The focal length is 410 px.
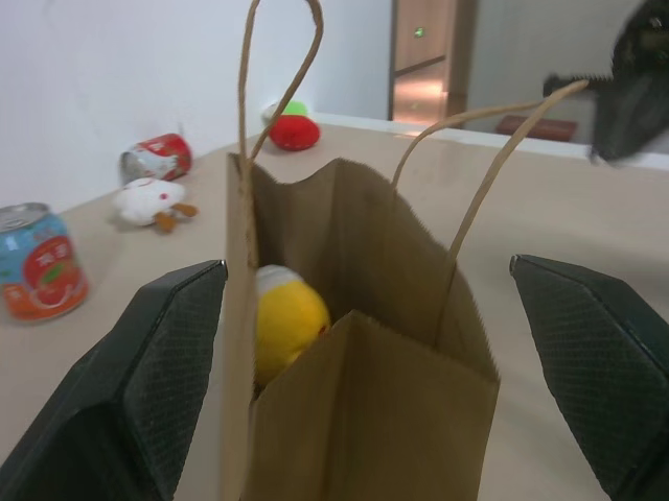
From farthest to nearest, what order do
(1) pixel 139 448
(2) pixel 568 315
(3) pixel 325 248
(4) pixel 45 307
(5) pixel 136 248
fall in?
(5) pixel 136 248, (4) pixel 45 307, (3) pixel 325 248, (2) pixel 568 315, (1) pixel 139 448

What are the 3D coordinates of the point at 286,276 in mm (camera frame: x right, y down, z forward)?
(-31, 16, 260)

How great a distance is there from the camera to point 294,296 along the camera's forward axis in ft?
0.812

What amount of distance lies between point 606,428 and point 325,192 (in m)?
0.202

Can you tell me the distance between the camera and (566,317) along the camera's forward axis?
0.080 m

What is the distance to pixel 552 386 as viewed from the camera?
0.086 m

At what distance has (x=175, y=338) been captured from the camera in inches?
2.78

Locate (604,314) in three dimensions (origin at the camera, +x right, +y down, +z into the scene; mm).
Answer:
(45, 11, 69)

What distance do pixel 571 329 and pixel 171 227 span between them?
48.6cm

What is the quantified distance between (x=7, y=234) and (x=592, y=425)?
1.352ft

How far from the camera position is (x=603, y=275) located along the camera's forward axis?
0.255 ft

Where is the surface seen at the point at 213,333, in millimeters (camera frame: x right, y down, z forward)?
(-27, 19, 93)

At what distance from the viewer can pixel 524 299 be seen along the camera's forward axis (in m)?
0.099

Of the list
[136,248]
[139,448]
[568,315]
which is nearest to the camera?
[139,448]

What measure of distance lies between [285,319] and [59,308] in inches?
9.92

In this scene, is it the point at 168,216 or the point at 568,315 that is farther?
the point at 168,216

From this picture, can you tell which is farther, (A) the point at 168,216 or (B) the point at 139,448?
(A) the point at 168,216

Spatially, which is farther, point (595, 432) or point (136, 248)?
point (136, 248)

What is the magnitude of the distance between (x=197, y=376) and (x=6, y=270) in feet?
1.162

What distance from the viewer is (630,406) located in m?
0.063

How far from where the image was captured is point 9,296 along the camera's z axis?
347 mm

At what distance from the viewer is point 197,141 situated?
2.384 ft
